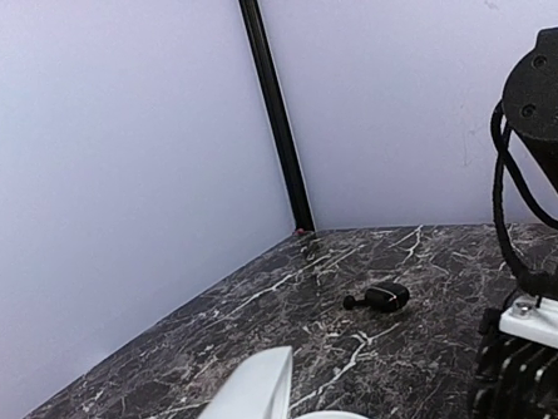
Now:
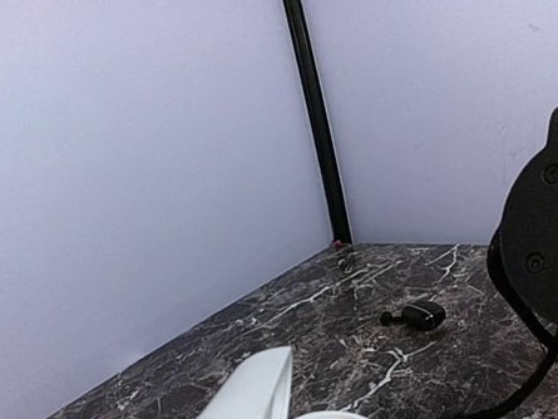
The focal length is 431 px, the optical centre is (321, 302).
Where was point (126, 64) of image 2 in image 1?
[77, 60]
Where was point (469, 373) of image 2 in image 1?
[436, 352]
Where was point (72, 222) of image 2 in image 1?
[28, 223]
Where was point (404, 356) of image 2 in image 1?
[368, 339]
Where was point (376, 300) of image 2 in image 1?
[339, 285]
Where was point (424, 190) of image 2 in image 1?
[385, 173]
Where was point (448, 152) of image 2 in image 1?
[407, 133]
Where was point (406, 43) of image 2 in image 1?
[361, 26]
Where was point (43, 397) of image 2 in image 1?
[9, 404]
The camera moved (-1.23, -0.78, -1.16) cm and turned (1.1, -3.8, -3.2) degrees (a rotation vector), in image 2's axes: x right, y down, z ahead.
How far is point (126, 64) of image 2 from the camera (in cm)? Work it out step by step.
Same point in image 1: (77, 60)
Lens distortion: too large to triangulate
Estimated depth ≈ 56.8 cm
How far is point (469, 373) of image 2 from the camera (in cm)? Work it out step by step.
Same point in image 1: (436, 352)
Lens distortion: too large to triangulate
Estimated depth ≈ 41.4 cm
